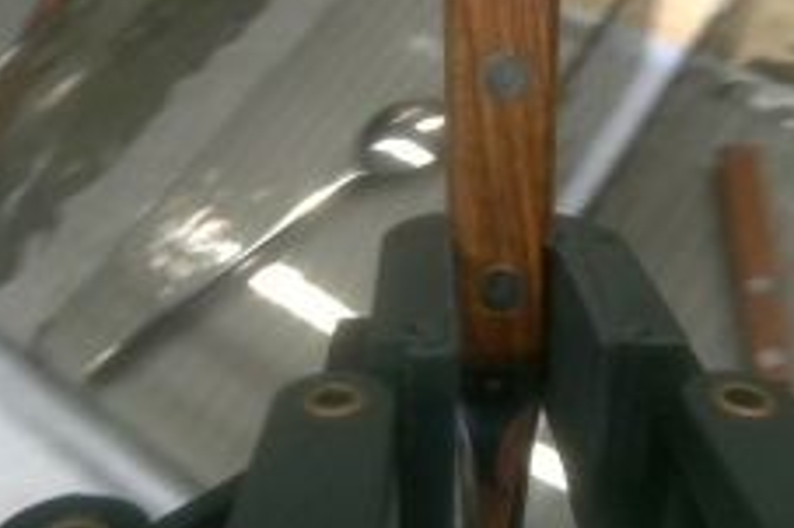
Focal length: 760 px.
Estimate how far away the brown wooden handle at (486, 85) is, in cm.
8.0
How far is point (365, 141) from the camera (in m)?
0.331
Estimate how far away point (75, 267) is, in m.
0.316
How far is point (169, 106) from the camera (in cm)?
35.4
